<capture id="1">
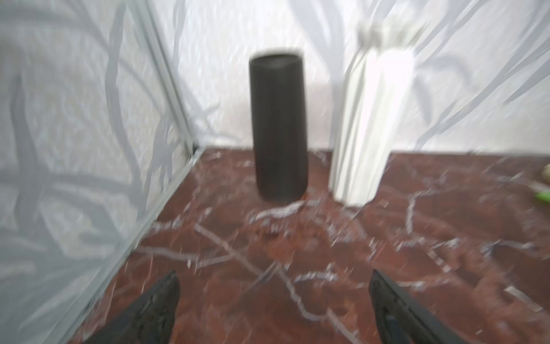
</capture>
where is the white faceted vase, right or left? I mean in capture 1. right
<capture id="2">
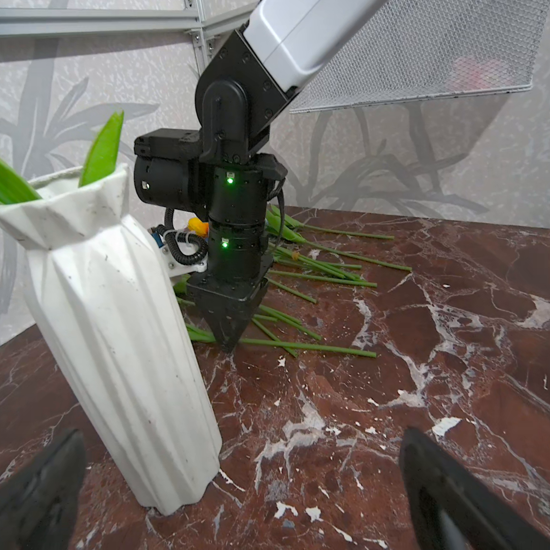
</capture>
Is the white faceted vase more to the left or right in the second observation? left
